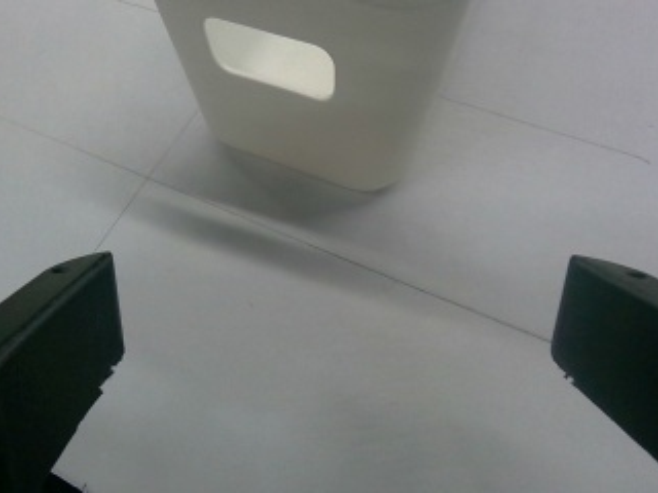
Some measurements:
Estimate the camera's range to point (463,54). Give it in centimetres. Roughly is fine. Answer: 22 centimeters.
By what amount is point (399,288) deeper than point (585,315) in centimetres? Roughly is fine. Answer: 8 centimeters.
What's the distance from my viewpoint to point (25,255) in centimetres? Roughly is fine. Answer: 17 centimeters.
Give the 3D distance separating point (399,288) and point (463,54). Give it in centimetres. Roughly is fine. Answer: 13 centimeters.
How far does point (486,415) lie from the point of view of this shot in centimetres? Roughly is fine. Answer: 15 centimeters.
